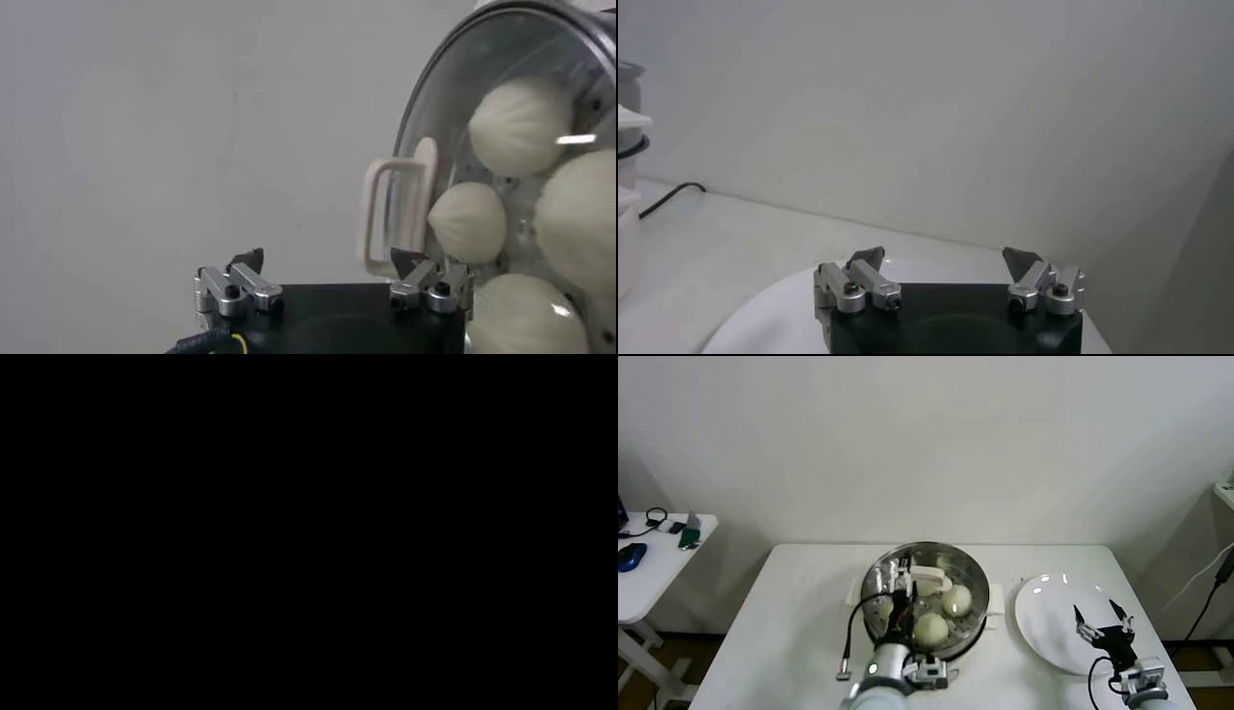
- I want to know how far the cover at pixel (448, 115) is from the handle at pixel (397, 216). Measure in cm. Number only.
= 12.1
- Which of the spot at pixel (285, 66) and the cover at pixel (448, 115) is at the front, depth-wise?
= cover at pixel (448, 115)
- Please tell me the depth of the spot at pixel (318, 150) as seen from the camera. Measure in cm. Number only.
= 58.1
